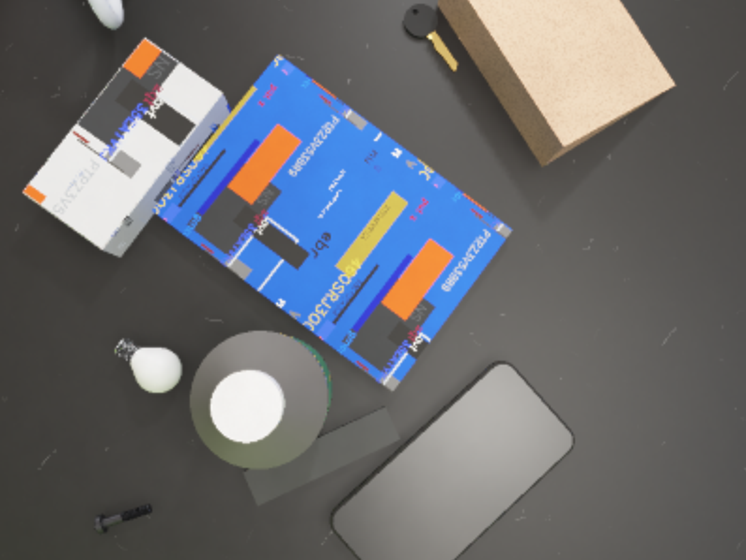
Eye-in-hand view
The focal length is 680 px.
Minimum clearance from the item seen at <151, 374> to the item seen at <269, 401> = 1.0 inches
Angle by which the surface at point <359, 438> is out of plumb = 90 deg
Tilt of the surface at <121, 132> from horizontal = 0 deg
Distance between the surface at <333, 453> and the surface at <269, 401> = 5.7 inches
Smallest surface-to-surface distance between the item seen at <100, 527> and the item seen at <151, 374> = 2.7 inches
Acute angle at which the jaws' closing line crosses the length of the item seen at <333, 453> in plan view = 24 deg
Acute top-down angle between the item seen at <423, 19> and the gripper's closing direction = 65 deg
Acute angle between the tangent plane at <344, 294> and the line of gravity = 90 deg
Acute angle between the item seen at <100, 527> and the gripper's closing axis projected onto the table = 17 deg
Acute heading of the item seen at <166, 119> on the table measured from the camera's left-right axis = 55 deg
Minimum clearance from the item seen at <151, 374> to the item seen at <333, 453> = 2.7 inches
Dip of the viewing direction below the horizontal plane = 84 deg
